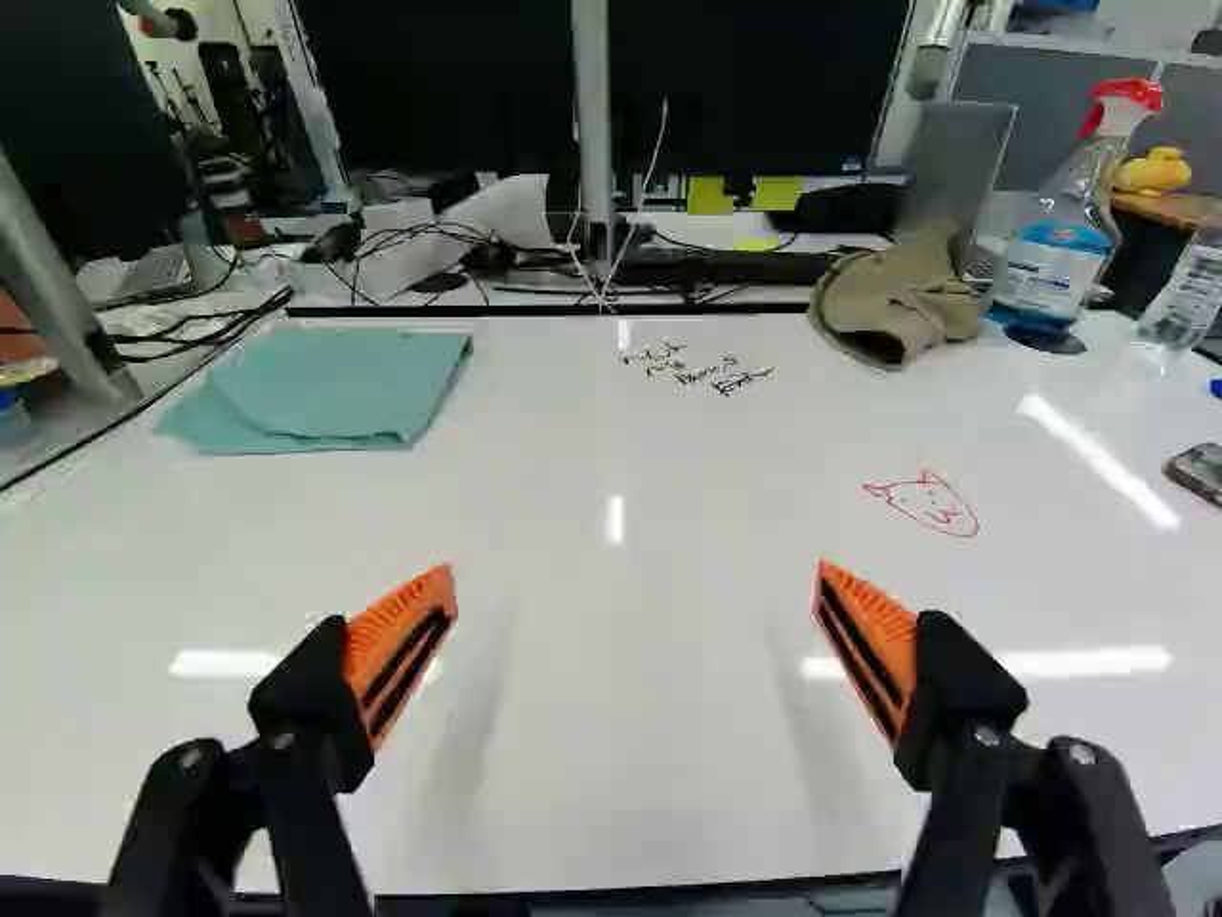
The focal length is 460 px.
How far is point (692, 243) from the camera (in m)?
0.897
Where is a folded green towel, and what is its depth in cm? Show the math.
Location: (325, 388)
Opposite edges: (191, 390), (451, 390)
Span in pixels = 451 − 191 = 260 px
Real span ≈ 26.5 cm
Depth = focal length × real span / span in pixels = 460 × 26.5 / 260 = 46.9 cm
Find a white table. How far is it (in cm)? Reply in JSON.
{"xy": [631, 765], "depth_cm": 21.0}
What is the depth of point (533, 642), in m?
0.257
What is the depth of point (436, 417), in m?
0.435
